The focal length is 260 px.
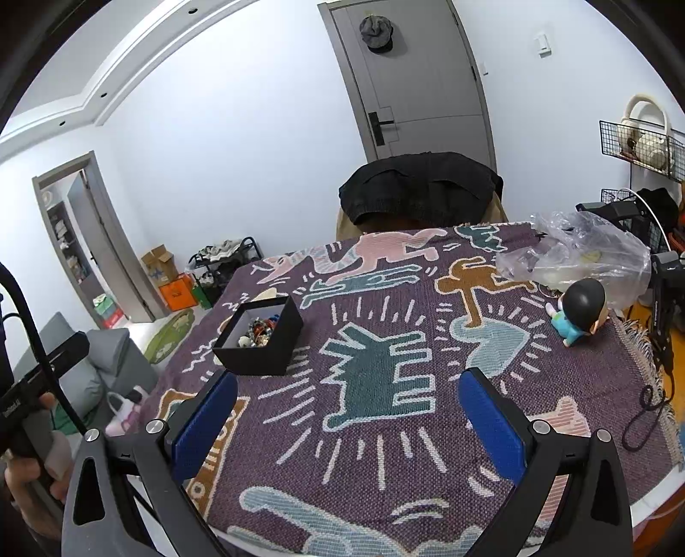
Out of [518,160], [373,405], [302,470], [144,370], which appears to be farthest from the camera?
[144,370]

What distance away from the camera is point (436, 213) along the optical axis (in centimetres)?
68.6

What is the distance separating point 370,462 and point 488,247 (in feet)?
1.511

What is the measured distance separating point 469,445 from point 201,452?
0.238 meters

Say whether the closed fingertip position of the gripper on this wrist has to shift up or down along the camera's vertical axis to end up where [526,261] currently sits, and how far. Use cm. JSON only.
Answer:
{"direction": "up", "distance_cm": 9.3}

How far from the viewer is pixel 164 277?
2233mm

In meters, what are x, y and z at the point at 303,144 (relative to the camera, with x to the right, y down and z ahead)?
(-0.296, -1.030, 1.576)

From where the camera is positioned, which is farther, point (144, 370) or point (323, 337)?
point (144, 370)

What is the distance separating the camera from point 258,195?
182.1cm

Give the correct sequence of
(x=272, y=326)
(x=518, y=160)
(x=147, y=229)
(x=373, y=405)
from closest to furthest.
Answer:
(x=373, y=405) < (x=272, y=326) < (x=518, y=160) < (x=147, y=229)

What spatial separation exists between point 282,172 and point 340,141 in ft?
1.541

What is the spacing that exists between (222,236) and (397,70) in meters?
1.873

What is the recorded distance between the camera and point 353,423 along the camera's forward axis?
26.9cm

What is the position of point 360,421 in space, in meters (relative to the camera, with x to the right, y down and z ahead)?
(0.015, 0.139, 0.269)

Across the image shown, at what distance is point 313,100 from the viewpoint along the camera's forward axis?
1385 millimetres

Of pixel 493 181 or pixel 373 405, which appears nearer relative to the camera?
pixel 373 405

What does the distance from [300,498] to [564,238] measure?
52.3 centimetres

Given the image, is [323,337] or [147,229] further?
[147,229]

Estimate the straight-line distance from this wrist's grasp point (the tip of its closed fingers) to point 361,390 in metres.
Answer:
0.194

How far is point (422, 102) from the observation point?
4.303ft

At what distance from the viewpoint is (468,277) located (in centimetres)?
42.6

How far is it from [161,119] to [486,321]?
2.569 meters

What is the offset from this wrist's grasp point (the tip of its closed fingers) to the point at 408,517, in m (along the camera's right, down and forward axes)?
(0.053, 0.160, 0.039)

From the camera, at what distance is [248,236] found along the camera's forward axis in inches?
79.95

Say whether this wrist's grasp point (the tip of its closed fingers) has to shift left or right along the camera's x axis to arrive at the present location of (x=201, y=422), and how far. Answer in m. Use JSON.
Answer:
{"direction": "left", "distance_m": 0.053}

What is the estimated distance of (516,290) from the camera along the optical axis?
0.365 m

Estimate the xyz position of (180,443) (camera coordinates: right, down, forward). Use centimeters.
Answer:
(-5.2, 4.6, 6.0)
